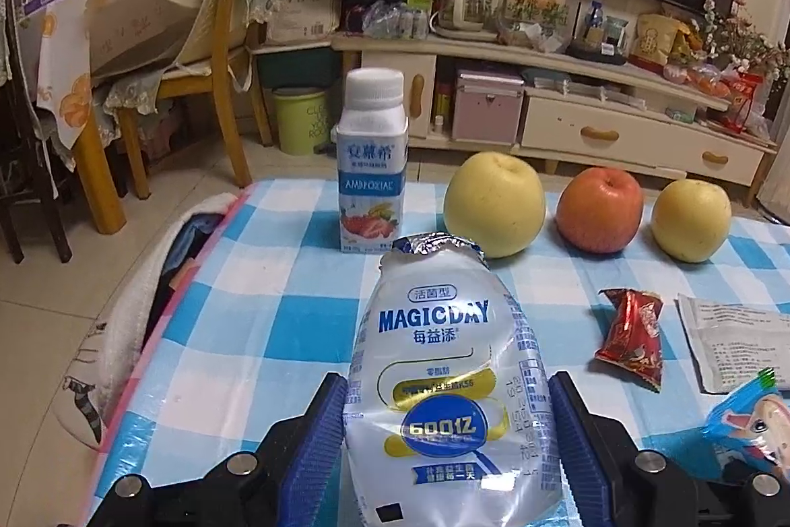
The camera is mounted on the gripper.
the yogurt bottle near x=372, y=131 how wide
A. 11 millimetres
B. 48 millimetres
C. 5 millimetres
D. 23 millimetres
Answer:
B.
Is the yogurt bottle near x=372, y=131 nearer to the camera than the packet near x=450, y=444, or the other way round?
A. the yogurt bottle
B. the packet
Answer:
B.
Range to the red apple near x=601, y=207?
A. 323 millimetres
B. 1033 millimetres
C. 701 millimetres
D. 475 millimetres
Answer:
A.
